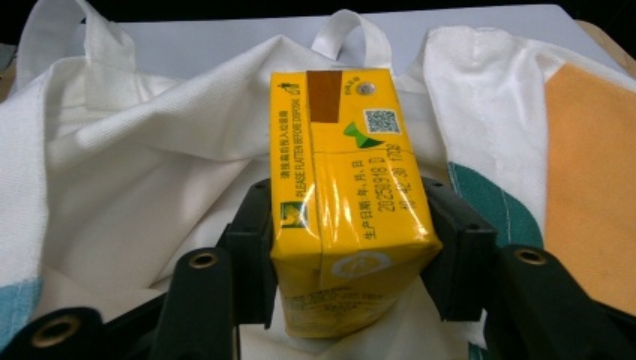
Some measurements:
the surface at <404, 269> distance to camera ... 80 millimetres.
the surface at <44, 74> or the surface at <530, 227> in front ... The surface at <530, 227>.
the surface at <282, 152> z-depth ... 78 millimetres.
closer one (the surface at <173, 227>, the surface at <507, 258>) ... The surface at <507, 258>.
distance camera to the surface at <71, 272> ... 133 millimetres.
